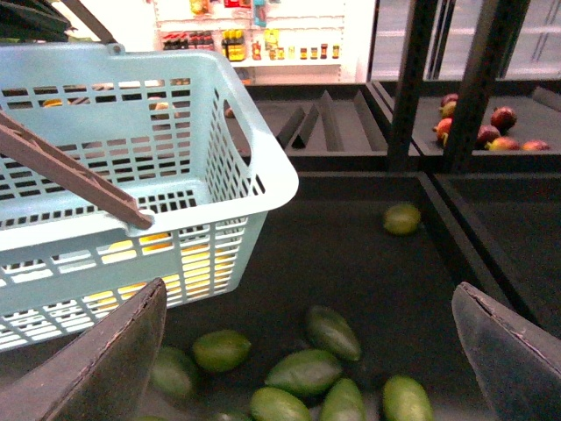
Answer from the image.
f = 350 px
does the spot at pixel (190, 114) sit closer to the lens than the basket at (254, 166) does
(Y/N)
N
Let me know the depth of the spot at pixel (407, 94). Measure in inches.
30.4 inches
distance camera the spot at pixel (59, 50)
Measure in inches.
15.1 inches
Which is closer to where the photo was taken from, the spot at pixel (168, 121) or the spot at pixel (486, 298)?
the spot at pixel (486, 298)
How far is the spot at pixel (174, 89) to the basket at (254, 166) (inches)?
7.7 inches
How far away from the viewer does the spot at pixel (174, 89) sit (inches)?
17.7 inches
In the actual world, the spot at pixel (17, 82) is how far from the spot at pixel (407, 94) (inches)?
27.7 inches
